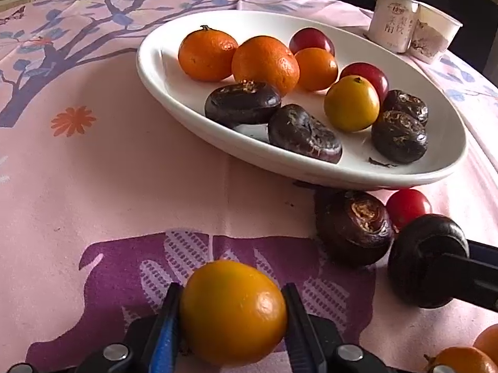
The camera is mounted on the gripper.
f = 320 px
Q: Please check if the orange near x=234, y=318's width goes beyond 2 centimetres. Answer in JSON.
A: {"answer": true}
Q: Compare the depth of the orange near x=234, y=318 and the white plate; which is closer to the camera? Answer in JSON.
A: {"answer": "orange"}
